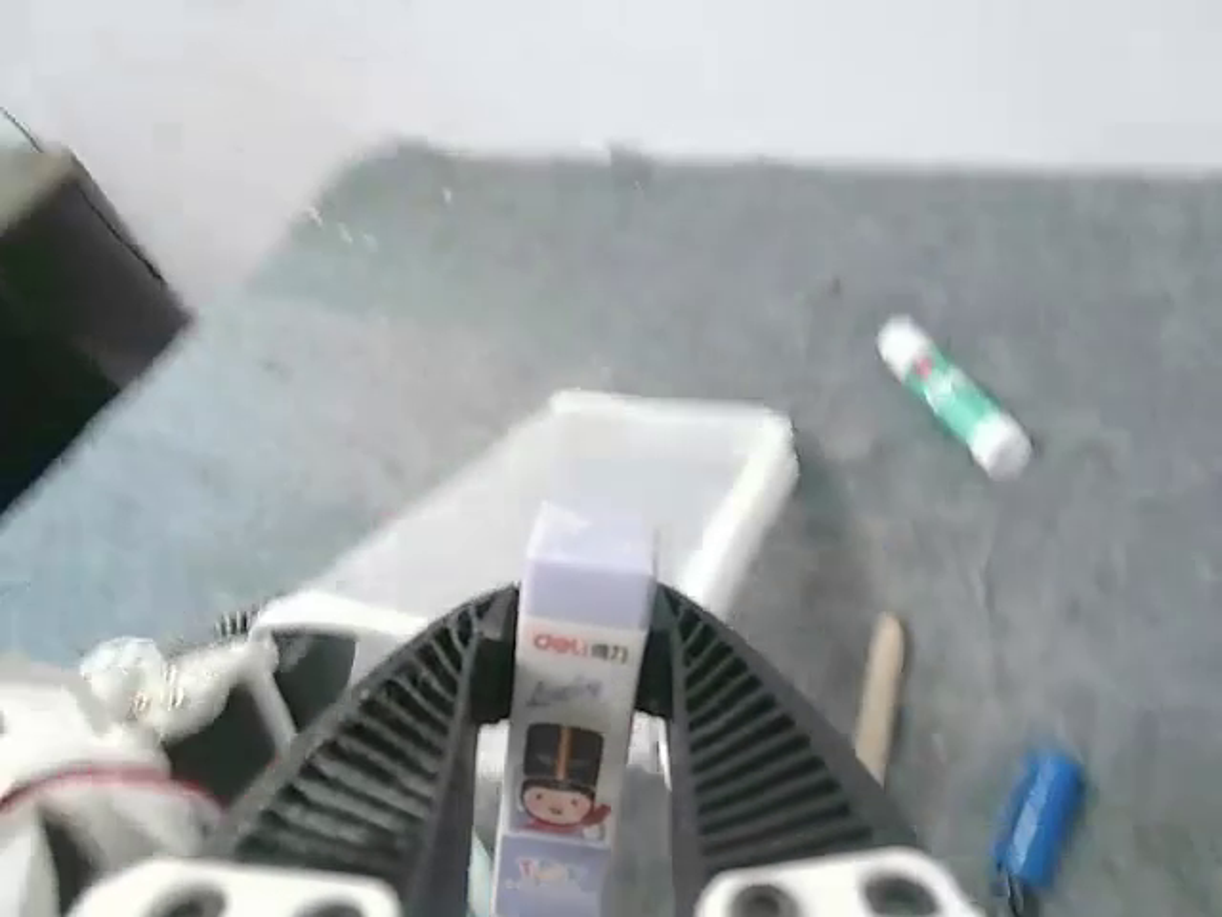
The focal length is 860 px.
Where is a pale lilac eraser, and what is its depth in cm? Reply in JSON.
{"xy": [583, 575], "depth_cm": 11.2}
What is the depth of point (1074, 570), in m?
0.314
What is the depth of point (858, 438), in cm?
39.5
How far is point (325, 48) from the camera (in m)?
0.697
